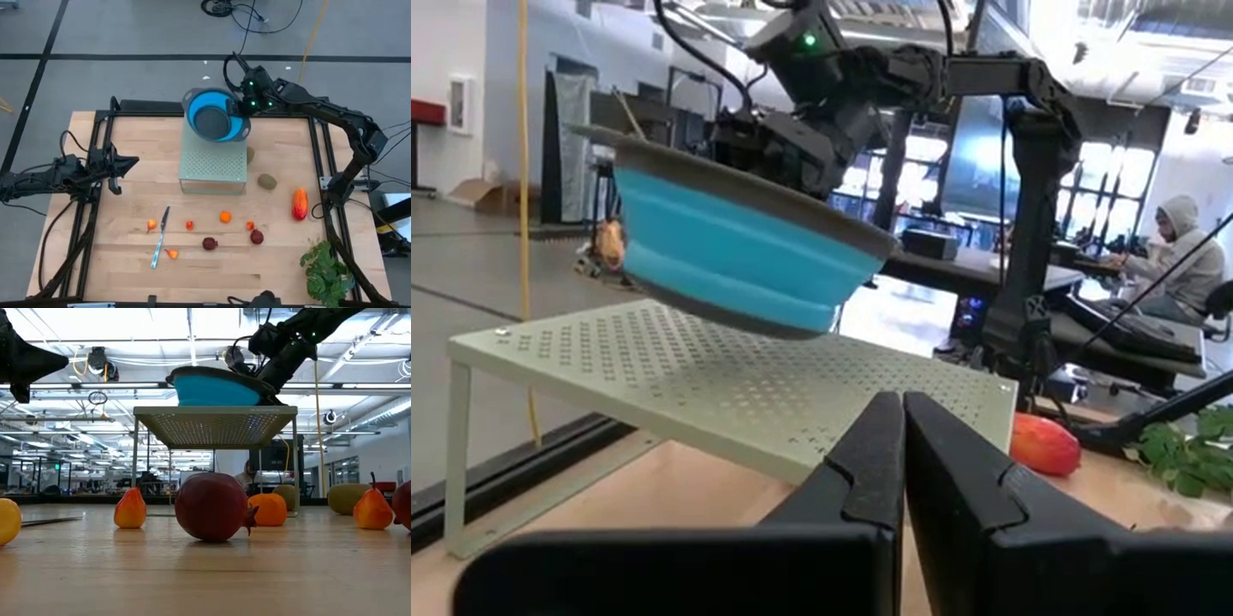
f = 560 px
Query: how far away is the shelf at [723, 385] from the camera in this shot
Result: about 32.2 centimetres
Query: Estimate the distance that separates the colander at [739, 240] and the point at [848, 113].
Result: about 25.3 centimetres
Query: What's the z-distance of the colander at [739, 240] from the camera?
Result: about 28.2 centimetres
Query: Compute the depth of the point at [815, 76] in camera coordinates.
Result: about 46.3 centimetres
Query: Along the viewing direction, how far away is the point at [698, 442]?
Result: about 27.0 centimetres
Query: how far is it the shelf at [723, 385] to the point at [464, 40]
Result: about 639.3 centimetres
